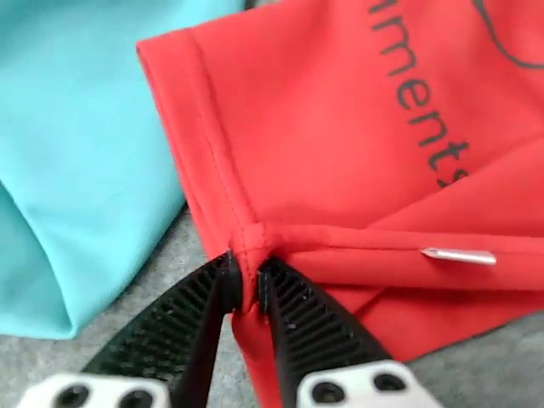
depth check: the point at (393, 19) vs the point at (436, 284), which is farther
Options: the point at (393, 19) | the point at (436, 284)
Answer: the point at (393, 19)
Is the camera more than 9 cm away from the point at (146, 288)?
Options: No | Yes
Answer: Yes
How far do you reckon the point at (146, 288) is from the point at (342, 234)?
Options: 5.1 cm | 14.2 cm | 8.5 cm
Answer: 8.5 cm
